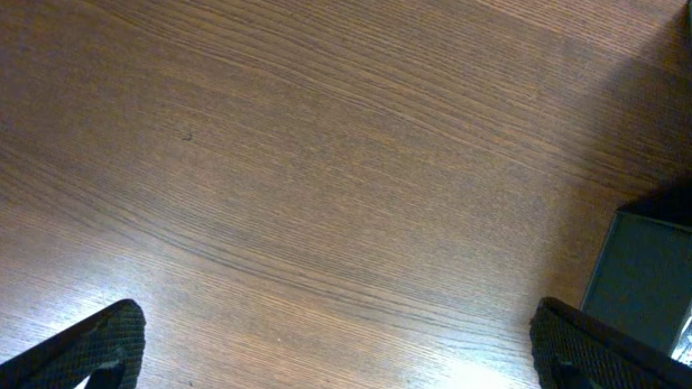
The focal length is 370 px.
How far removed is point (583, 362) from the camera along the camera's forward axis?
0.234ft

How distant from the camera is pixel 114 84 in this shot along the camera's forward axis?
0.968ft

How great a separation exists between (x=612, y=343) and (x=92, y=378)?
9.8 cm

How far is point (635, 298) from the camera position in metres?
0.26

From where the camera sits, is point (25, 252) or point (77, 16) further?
point (25, 252)

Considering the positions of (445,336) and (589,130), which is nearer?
(589,130)

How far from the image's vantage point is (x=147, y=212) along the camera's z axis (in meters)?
0.31

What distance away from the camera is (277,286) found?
31.7cm

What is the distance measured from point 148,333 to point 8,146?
32.7 cm

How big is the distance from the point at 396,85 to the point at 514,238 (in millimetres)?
161

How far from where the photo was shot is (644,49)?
0.28 m

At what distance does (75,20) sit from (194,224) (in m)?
0.19

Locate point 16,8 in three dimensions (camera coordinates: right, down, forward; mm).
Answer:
(-262, -148, 288)

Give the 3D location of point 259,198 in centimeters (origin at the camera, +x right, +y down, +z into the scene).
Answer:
(-7.2, 0.4, 30.6)

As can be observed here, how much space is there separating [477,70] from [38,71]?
1.162 ft

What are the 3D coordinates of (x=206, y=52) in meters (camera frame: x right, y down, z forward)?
(-0.111, -0.114, 0.290)

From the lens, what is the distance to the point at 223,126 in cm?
29.8

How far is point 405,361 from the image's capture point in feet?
1.06

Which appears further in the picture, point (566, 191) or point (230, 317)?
point (230, 317)

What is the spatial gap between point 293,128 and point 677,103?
30.9cm

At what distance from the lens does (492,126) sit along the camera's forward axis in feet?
0.96
